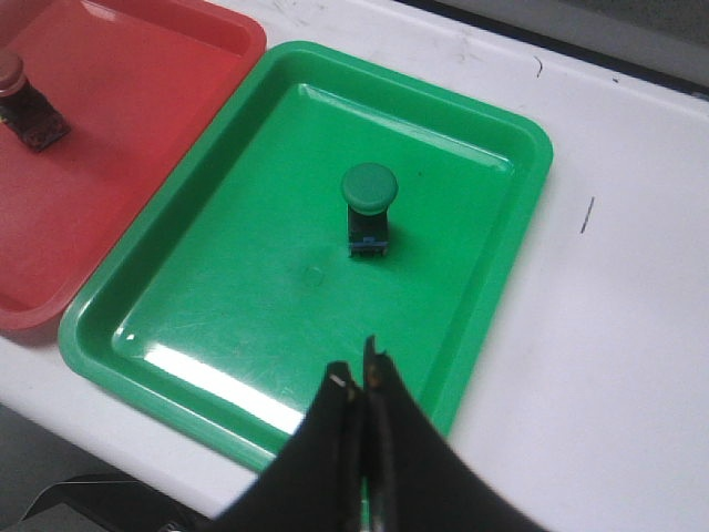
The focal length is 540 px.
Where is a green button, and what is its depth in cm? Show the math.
Location: (370, 187)
Edges: (350, 206), (388, 169)
Apparent span = √((388 - 350)² + (206 - 169)²) = 53 px
Physical span ≈ 3.7 cm
Depth = focal length · physical span / apparent span = 540 · 3.7 / 53 = 37.7 cm
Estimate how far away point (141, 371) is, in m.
0.373
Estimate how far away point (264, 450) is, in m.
0.332
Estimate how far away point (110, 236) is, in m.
0.391
